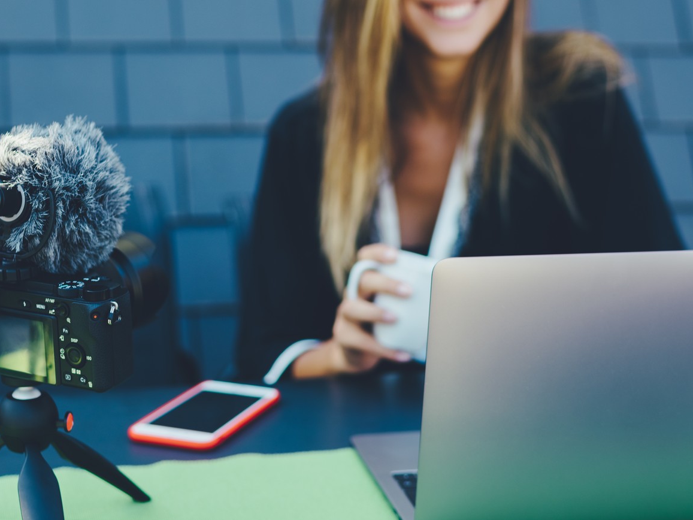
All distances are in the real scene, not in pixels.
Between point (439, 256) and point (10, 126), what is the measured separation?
3.47 feet

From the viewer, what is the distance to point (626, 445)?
0.67 metres

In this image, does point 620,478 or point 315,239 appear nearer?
point 620,478

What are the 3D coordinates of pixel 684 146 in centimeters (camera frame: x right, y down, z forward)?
(90, -30, 218)

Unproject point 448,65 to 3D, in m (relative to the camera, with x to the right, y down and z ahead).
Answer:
(0.20, -0.39, 1.70)

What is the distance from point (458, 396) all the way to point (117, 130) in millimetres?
1557

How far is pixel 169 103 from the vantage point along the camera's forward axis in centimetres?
203

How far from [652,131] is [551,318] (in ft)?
5.62

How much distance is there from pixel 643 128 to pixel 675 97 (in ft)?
0.40

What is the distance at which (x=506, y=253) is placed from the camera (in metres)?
1.71

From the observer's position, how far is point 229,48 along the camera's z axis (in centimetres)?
204

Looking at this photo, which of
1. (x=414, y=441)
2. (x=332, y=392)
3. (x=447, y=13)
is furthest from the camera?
(x=447, y=13)

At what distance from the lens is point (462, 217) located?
1631 millimetres

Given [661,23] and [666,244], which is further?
[661,23]

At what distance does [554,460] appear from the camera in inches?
26.4

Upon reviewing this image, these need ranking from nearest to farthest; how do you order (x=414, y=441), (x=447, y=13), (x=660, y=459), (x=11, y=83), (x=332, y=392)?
(x=660, y=459) < (x=414, y=441) < (x=332, y=392) < (x=447, y=13) < (x=11, y=83)

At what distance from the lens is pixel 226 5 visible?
2.03 m

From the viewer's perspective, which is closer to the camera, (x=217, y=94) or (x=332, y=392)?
(x=332, y=392)

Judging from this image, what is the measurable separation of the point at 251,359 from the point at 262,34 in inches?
36.5

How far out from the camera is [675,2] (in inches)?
85.1

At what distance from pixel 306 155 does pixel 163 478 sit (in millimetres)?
974

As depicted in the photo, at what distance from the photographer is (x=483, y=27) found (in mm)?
1589

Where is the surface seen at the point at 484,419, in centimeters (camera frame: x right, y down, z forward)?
(11, 12, 65)
